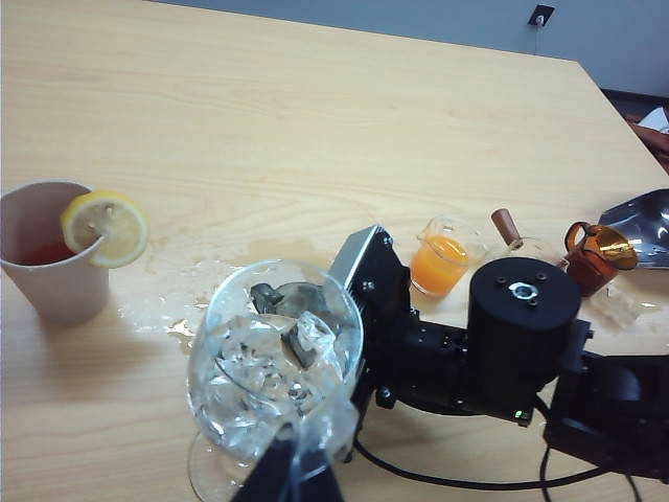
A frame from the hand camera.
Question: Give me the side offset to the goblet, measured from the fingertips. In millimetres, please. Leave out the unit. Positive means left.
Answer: +19

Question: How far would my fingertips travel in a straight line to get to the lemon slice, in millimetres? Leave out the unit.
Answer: 269

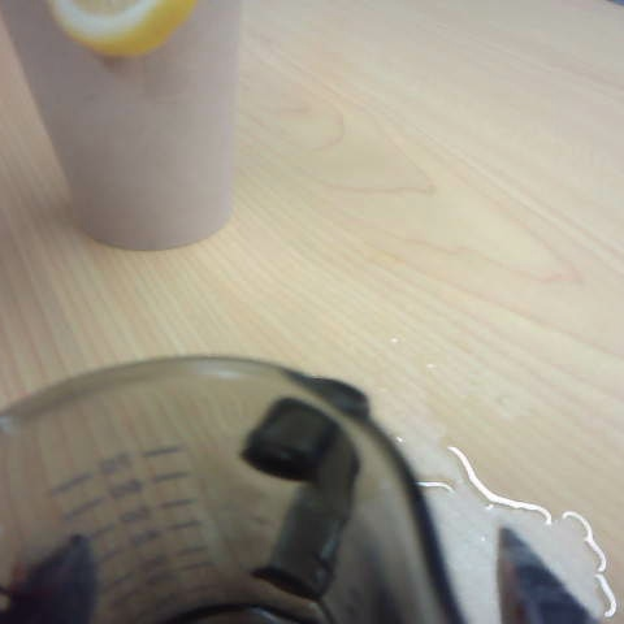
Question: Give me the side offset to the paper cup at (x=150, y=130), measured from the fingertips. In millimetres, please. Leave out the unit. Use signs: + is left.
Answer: +50

